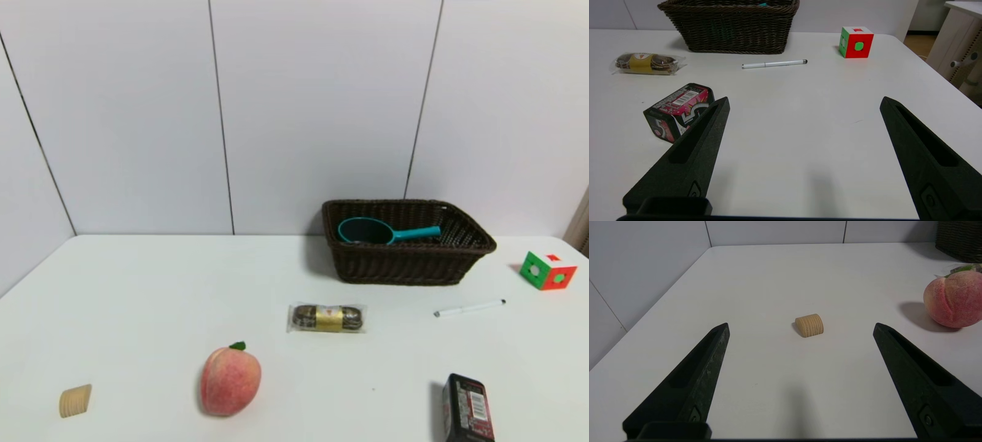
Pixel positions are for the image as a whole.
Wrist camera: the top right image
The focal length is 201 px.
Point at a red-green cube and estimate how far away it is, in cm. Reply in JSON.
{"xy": [856, 42], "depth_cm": 44.3}
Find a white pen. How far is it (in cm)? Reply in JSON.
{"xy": [775, 63], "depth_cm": 42.0}
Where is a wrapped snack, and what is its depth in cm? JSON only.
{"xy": [646, 62], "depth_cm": 36.9}
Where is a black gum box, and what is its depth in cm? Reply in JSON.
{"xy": [677, 110], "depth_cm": 23.0}
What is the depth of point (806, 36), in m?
0.58
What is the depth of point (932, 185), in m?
0.08
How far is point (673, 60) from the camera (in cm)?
38.4
